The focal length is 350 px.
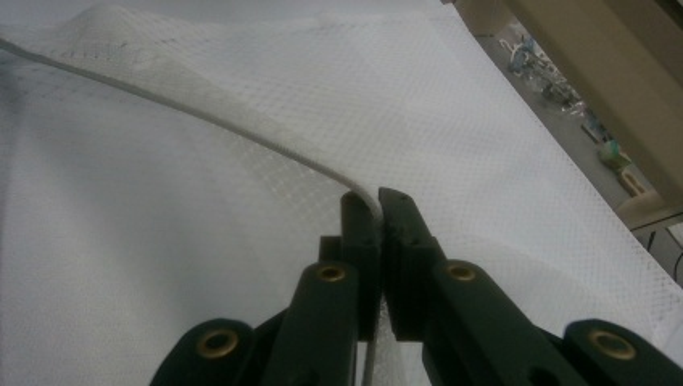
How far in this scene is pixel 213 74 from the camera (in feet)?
0.736

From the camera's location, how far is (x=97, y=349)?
5.53 inches

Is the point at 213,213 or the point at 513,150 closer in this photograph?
the point at 213,213

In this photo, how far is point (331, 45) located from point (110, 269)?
0.745 ft

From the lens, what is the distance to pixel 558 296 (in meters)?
0.265

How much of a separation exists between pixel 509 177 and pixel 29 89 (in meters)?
0.337

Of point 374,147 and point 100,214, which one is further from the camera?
point 374,147

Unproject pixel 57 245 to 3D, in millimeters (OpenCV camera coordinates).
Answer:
(-122, 23, 150)

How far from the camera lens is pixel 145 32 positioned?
220mm

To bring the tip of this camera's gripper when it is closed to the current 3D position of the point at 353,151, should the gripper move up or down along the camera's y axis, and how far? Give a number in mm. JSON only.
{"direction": "up", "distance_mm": 35}

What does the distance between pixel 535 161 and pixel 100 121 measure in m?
0.352

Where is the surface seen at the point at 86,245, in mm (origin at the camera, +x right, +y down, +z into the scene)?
(-113, 23, 154)

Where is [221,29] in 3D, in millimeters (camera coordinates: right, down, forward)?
(-86, -118, 251)

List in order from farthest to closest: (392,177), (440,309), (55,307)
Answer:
(392,177), (55,307), (440,309)

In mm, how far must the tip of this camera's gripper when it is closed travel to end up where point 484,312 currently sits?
58

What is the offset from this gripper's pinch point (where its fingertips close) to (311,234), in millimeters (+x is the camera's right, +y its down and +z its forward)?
(-25, 17, 86)

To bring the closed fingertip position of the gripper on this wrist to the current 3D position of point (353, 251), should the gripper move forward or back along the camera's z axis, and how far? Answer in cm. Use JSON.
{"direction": "back", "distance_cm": 3.5}

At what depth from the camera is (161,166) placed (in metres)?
0.183

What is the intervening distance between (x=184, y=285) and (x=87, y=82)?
122 mm

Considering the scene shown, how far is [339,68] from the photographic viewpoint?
280mm

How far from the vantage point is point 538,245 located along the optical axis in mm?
287

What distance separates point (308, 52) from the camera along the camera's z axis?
0.274m

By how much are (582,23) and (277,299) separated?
221.5 cm

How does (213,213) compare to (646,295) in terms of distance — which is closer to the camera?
(213,213)

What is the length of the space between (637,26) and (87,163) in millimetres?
2265

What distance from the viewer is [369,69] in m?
0.296

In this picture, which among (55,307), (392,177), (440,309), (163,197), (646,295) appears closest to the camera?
(440,309)
